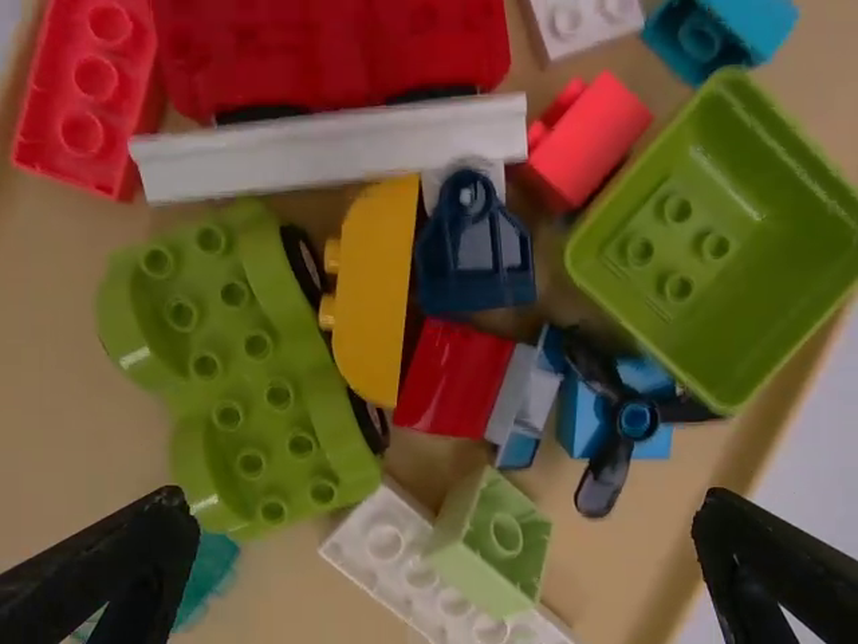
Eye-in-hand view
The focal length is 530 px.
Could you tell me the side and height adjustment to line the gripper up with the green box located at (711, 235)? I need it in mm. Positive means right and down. (81, -29)
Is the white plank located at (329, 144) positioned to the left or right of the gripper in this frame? left
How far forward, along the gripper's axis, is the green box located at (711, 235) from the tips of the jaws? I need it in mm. 82
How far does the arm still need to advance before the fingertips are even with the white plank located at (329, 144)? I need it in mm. 70
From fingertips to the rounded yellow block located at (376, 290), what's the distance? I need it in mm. 70
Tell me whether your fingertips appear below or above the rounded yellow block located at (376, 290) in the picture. below
